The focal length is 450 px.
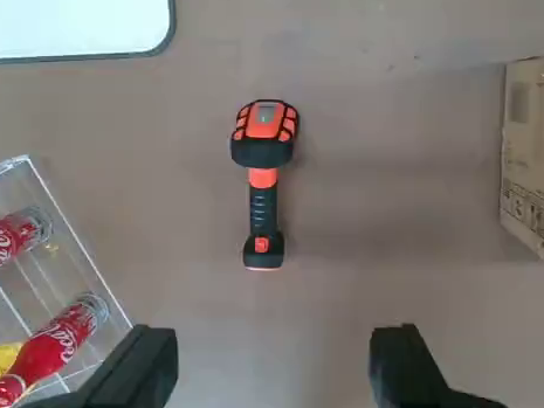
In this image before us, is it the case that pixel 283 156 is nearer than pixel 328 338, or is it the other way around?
pixel 283 156

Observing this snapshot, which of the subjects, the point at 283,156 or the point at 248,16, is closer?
the point at 283,156

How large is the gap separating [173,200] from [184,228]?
40mm

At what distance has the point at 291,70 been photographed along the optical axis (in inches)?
21.29

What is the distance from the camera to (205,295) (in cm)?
63.5

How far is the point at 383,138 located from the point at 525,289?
0.279 meters

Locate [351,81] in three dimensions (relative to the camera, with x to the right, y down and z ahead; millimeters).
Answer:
(96, -148, 535)

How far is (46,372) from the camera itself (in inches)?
20.68

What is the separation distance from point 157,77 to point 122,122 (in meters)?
0.074

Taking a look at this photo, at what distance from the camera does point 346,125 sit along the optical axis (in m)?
0.550

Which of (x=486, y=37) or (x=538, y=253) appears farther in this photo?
(x=486, y=37)

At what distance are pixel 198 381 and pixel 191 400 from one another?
0.035 meters

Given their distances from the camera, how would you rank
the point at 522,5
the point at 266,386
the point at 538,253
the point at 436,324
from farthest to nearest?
1. the point at 266,386
2. the point at 436,324
3. the point at 522,5
4. the point at 538,253

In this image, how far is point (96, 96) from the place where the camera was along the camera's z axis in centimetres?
58.0

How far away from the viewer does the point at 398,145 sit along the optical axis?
0.548 m

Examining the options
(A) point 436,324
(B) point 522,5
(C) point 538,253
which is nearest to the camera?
(C) point 538,253

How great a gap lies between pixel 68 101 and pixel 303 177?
31.3 centimetres

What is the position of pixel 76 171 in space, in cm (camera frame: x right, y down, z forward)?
(-25.5, -4.3, 61.0)

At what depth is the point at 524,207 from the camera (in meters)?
0.471

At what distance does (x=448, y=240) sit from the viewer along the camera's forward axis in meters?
0.571

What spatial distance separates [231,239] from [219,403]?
259 millimetres

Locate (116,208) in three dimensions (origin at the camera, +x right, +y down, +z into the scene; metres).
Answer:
(-0.206, 0.006, 0.617)

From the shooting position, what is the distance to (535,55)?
19.70 inches
